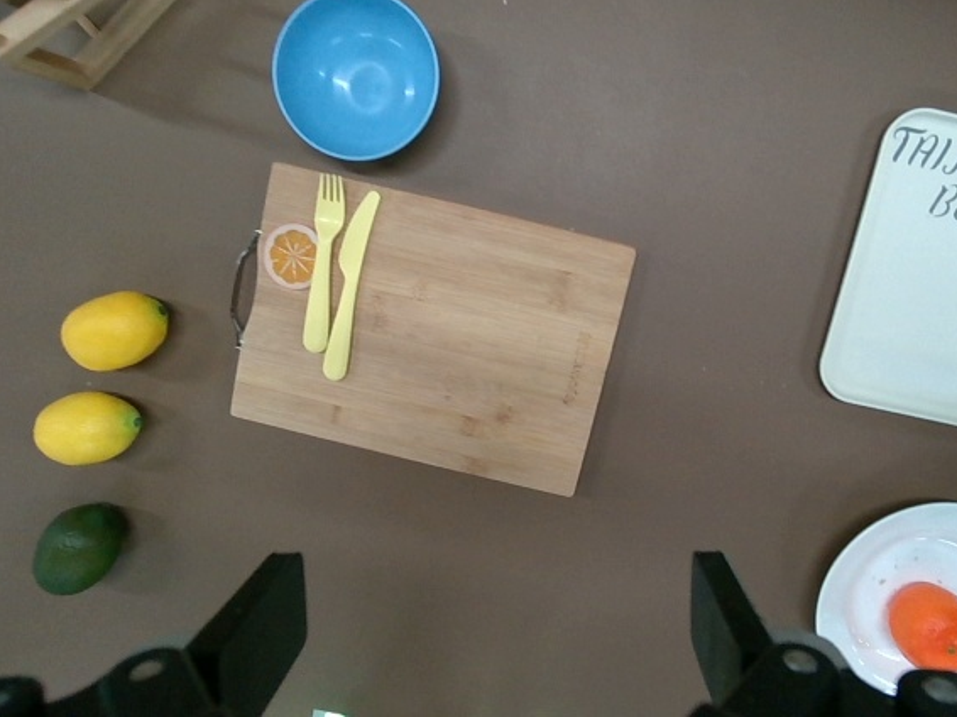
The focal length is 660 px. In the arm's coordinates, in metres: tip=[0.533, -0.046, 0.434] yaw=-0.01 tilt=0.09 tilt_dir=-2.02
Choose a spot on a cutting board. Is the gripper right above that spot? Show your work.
Cutting board: at (489, 311)
Where the gripper would land: (549, 304)
Offset right in the image ≈ -0.054 m
Offset up in the image ≈ -0.006 m
Image right, in the arm's axes = (cos(yaw), sin(yaw)) = (cos(-0.01), sin(-0.01)) = (1.000, -0.010)
Image up, in the arm's axes = (-sin(yaw), cos(yaw)) = (0.010, 1.000)
Move = offset right × image right + offset up × image up = -0.054 × (1.000, -0.010) + (-0.006) × (0.010, 1.000) = (-0.054, -0.005) m
New position = tip + move = (0.533, -0.046) + (-0.054, -0.005) = (0.479, -0.051) m
Distance to move = √((-0.054)² + (-0.005)²) = 0.054 m
Lined up (within 0.02 m)? 0.054 ≥ 0.02, so no
